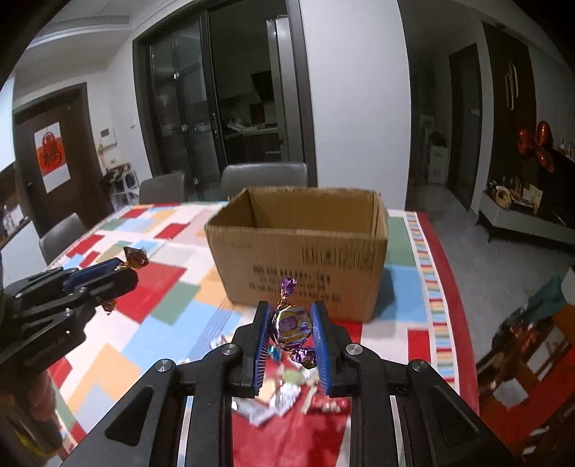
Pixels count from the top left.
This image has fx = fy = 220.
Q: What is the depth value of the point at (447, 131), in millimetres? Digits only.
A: 2386
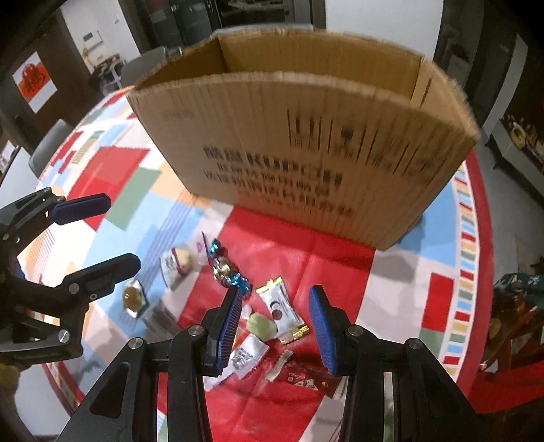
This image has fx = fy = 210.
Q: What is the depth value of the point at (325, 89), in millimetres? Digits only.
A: 71
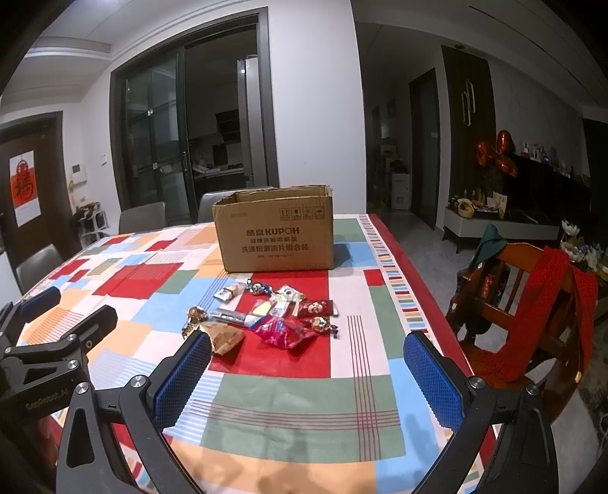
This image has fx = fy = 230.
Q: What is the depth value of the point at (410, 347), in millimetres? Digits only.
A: 102
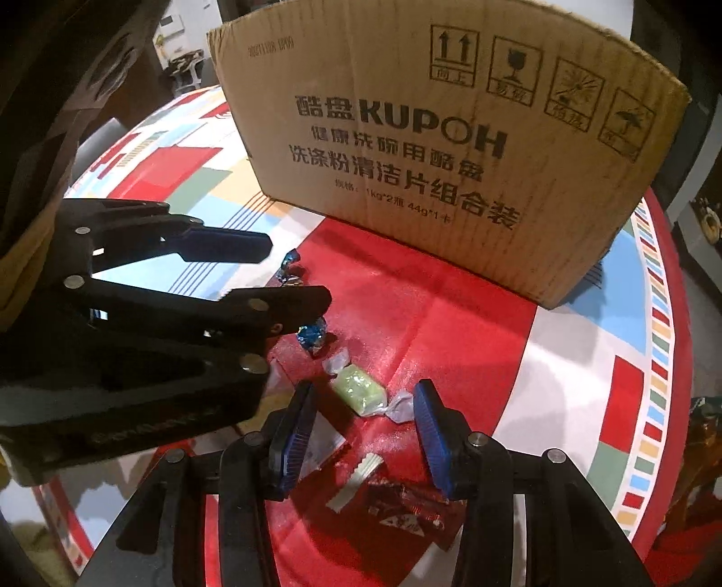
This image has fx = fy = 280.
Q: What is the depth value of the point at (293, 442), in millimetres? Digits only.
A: 78
